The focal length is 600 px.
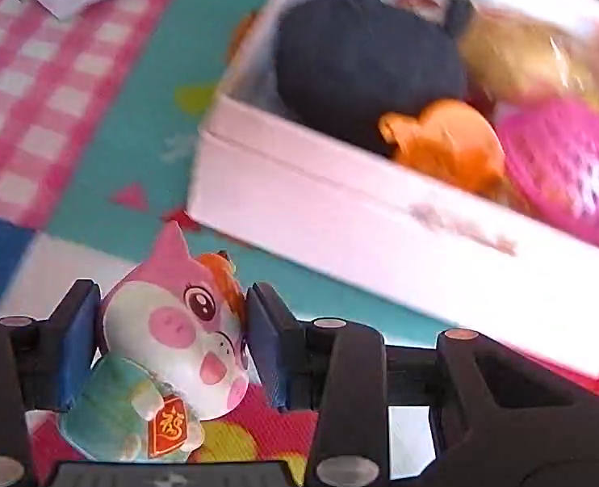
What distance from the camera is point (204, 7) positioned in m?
0.32

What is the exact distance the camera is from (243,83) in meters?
0.22

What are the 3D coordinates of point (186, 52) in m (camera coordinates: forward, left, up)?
(0.296, 0.057, 0.099)

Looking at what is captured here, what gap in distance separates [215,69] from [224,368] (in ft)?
0.68

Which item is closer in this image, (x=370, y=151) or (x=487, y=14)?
(x=370, y=151)

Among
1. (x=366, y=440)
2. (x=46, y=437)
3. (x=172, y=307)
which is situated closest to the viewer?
(x=366, y=440)

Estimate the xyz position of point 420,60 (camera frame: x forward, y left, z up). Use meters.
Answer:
(0.234, -0.051, 0.072)

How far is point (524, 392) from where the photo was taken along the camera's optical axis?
86 mm

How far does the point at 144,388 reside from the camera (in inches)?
4.49

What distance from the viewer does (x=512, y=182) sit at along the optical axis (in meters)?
0.24

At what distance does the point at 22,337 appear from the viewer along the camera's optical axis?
92mm

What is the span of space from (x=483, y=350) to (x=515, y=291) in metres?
0.14

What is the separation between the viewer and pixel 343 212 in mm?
211

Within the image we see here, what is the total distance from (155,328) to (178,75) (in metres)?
0.20

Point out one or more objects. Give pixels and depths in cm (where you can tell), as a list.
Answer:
- pink mesh ball [574, 165]
- orange toy [444, 133]: 22.7 cm
- pink box [428, 231]: 20.5 cm
- black plush [363, 59]: 23.3 cm
- pink pig toy [175, 363]: 11.6 cm

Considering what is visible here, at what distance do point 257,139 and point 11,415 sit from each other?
0.14 meters

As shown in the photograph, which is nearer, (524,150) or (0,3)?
(524,150)

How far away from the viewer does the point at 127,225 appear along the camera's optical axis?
23.4 cm
